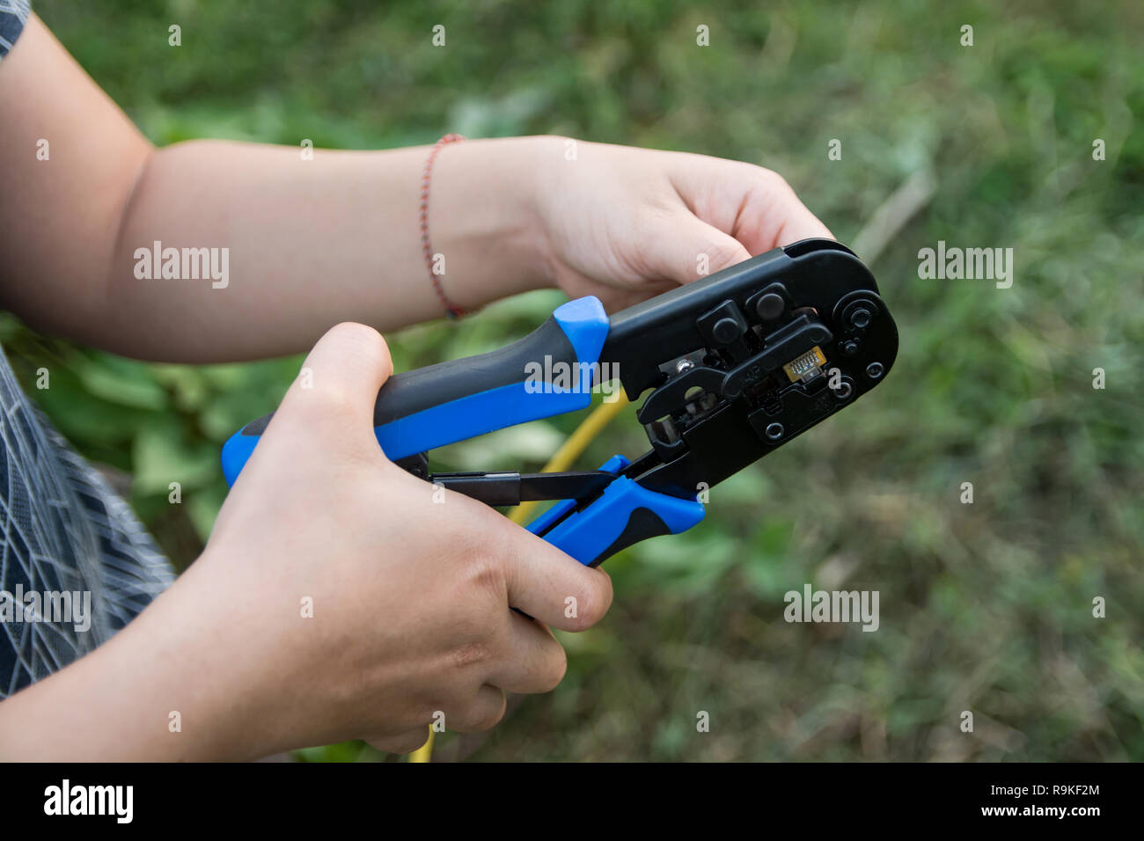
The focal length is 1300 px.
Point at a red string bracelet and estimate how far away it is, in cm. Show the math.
Pixel: (426, 225)
Endpoints: (433, 145), (449, 317)
Size in the image = √((449 - 433)² + (317 - 145)²) = 173 px
Physical size ≈ 5.8 cm
Distance from the camera = focal length · physical size / size in the image = 1300 · 5.8 / 173 = 43.6 cm
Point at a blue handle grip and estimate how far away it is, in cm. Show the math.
Pixel: (476, 388)
Endpoints: (225, 471), (603, 343)
Size in the image = √((603 - 225)² + (471 - 343)²) = 399 px
Physical size ≈ 10.7 cm
Distance from the camera = focal length · physical size / size in the image = 1300 · 10.7 / 399 = 34.9 cm
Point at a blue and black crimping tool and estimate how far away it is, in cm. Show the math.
Pixel: (693, 404)
Endpoints: (231, 482), (895, 326)
Size in the image = √((895 - 231)² + (482 - 326)²) = 682 px
Physical size ≈ 18.8 cm
Distance from the camera = focal length · physical size / size in the image = 1300 · 18.8 / 682 = 35.8 cm
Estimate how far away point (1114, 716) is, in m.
0.559
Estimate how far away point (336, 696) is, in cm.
32.2
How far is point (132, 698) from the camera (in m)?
0.293
